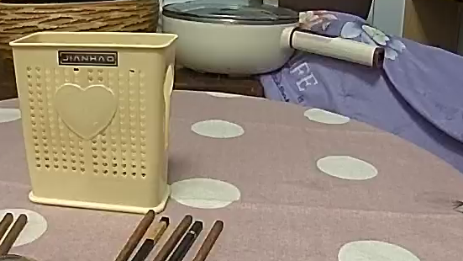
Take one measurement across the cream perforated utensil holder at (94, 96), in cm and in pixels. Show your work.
Real size ≈ 13.5 cm
Edge pixels: (21, 115), (168, 123)
Size in pixels = sqrt((168 - 21)^2 + (123 - 115)^2) = 147 px
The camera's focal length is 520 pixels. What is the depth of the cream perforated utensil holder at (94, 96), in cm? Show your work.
Distance from the camera = focal length * real size / size in pixels = 520 * 13.5 / 147 = 47.8 cm
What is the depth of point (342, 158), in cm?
60.6
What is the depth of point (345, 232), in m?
0.439
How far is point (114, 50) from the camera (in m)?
0.420
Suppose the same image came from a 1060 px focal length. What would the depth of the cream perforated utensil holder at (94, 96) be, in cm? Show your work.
Distance from the camera = focal length * real size / size in pixels = 1060 * 13.5 / 147 = 97.3 cm
